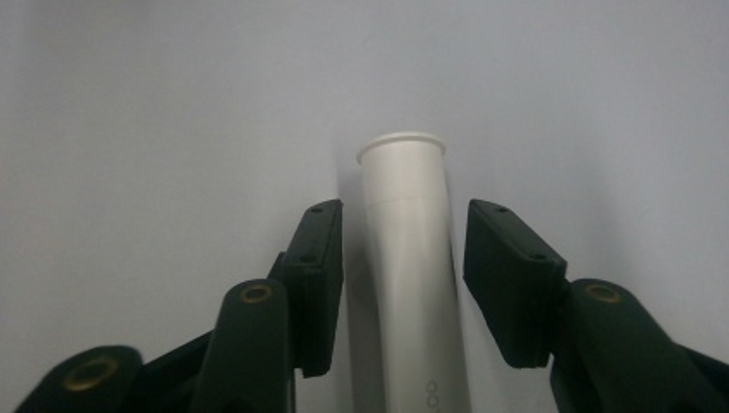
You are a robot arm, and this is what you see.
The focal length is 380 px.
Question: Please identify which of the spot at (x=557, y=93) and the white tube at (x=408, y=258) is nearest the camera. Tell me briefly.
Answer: the white tube at (x=408, y=258)

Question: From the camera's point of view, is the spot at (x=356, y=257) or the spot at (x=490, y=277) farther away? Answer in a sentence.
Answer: The spot at (x=356, y=257) is further.

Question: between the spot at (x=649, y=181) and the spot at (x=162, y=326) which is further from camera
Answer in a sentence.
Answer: That's the spot at (x=649, y=181).

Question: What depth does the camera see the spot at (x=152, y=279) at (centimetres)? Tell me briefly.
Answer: Maybe 11 cm.

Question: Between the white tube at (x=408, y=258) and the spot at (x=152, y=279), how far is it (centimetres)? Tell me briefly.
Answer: About 8 cm.

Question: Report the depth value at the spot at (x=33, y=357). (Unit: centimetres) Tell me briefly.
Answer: Maybe 10 cm.

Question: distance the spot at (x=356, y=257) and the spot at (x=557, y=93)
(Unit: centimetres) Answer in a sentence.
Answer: It comes to 10 cm.

